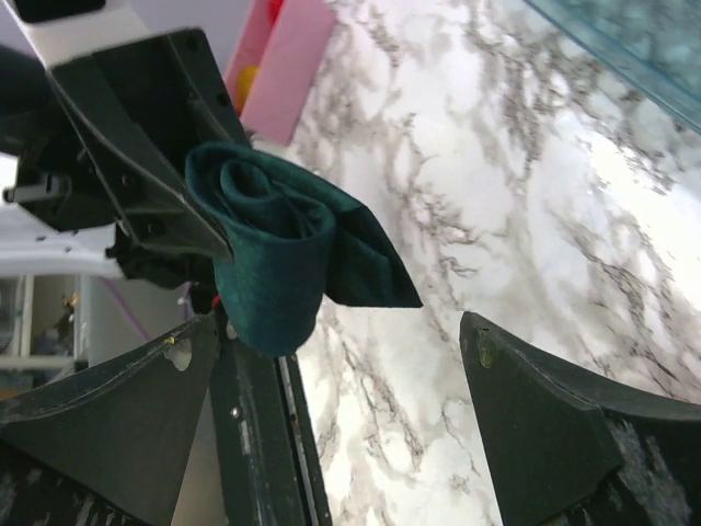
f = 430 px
Hey, which is nearer the camera, point (208,106) or point (380,324)?
point (208,106)
what is distance of point (249,170) to the camera
(in cm)
19.7
Point (329,426) vs point (107,443), which is nearer the lens?
point (107,443)
